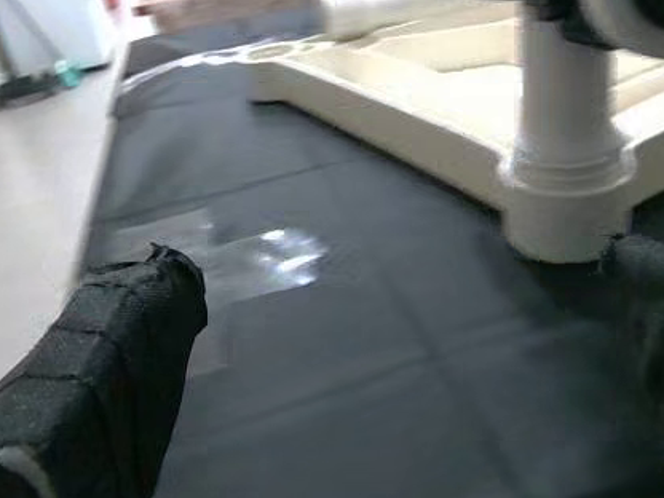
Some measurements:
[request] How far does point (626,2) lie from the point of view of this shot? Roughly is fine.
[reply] I'd estimate 18 cm.
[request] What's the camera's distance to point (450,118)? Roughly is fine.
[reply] Point (450,118) sits about 34 cm away.
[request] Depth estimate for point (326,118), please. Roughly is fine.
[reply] Roughly 45 cm from the viewpoint.
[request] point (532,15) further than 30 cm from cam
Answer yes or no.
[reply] No
